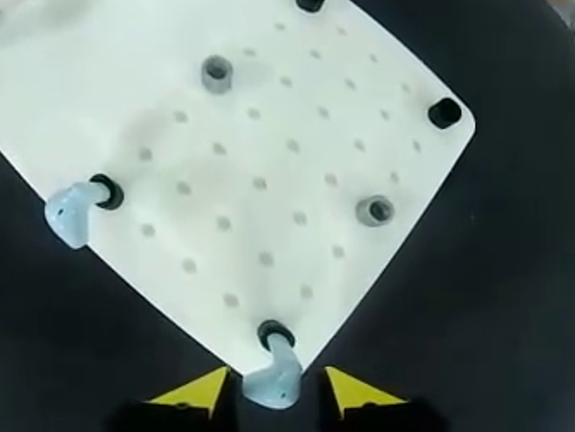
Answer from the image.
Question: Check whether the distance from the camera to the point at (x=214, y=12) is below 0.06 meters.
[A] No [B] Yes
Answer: A

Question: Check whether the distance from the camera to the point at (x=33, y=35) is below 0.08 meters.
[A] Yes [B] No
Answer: B

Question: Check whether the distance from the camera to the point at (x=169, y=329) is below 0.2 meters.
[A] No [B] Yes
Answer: B

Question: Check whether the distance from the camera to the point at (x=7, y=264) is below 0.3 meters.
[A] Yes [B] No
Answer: A

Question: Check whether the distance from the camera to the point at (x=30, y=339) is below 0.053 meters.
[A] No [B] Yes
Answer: A

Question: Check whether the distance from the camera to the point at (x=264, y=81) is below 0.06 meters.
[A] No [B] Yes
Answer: A

